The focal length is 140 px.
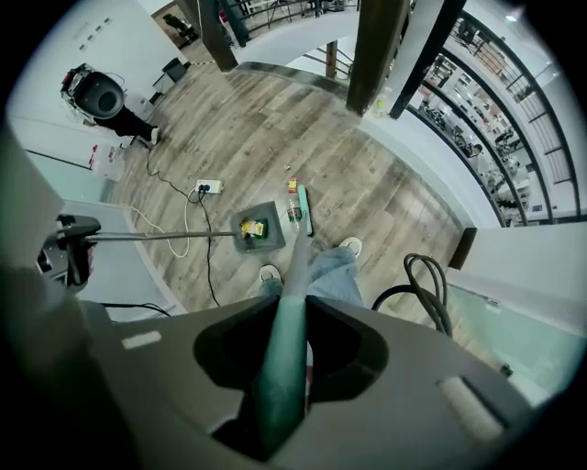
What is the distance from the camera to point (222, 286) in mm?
810

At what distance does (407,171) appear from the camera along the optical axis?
668 mm

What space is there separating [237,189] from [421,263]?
3.975ft

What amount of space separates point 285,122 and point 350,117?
1.413 feet

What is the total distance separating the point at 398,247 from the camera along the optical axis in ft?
2.199

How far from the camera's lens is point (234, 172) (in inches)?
32.19

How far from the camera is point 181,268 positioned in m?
0.866

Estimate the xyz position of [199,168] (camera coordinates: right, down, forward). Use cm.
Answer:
(-69.5, -45.7, 86.3)

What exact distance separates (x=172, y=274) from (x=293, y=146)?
51.41 inches

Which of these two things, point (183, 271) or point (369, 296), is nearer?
point (369, 296)

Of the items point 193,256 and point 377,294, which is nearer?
point 377,294

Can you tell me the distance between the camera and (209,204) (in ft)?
2.745

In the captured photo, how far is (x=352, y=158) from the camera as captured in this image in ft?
2.356

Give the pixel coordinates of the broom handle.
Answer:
(292,303)

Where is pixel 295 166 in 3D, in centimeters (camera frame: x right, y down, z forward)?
(1.2, -36.8, 76.3)

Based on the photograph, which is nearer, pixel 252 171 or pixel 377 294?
pixel 377 294

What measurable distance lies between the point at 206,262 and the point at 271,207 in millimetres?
570

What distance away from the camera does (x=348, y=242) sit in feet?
2.328
